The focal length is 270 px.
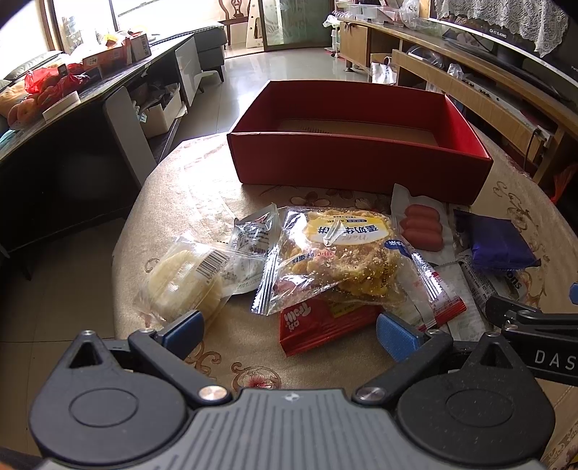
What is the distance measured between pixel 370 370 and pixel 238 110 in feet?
3.89

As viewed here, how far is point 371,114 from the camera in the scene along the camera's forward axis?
0.35 meters

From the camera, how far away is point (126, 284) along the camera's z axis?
23.0 cm

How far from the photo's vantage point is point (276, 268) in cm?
17.1

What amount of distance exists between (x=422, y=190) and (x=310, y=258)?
17.2 centimetres

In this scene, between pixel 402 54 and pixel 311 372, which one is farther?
pixel 402 54

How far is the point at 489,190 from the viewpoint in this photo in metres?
0.27

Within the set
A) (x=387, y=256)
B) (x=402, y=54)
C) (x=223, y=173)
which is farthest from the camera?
(x=402, y=54)

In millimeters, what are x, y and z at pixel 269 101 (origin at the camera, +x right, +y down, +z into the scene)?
(-32, -218, 347)

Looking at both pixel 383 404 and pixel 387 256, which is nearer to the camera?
pixel 383 404

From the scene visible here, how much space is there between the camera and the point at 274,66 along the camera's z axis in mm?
1594

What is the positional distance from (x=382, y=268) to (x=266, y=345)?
0.10 metres

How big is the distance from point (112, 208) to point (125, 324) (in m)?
0.41

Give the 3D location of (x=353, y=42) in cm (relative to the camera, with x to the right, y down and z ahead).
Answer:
(34.0, -113.7, 110.8)

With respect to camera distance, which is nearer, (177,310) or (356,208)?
(177,310)

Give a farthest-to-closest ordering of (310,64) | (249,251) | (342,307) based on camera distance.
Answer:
(310,64), (249,251), (342,307)

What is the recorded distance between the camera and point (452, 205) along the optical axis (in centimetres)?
25.9

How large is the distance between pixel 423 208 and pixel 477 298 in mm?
101

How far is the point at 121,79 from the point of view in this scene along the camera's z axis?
36.4cm

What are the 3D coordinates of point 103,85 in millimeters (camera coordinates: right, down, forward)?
(-380, -336, 365)

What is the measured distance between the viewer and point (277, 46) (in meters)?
2.01

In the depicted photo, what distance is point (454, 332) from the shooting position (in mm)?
164

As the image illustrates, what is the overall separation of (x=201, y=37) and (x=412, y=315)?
5.584 ft
